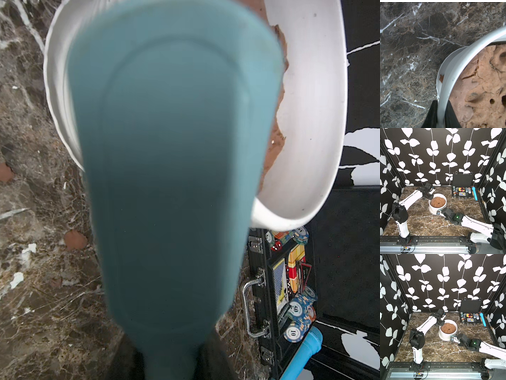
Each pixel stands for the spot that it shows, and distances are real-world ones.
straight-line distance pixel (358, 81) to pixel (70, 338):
607 millimeters
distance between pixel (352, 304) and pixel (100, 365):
560 millimeters
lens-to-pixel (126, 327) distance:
68 millimeters
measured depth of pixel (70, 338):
220 millimeters
